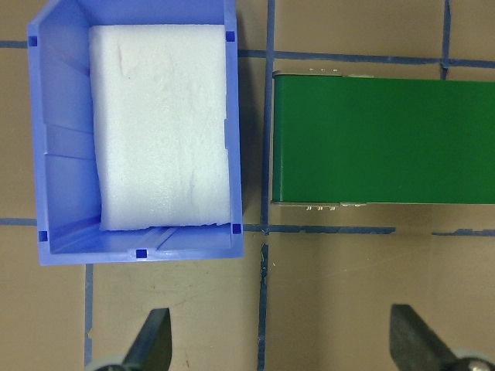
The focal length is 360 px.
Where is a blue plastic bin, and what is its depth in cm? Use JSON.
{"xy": [71, 239], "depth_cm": 39.5}
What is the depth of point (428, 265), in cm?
51.0
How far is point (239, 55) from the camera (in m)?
0.486
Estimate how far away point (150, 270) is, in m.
0.492
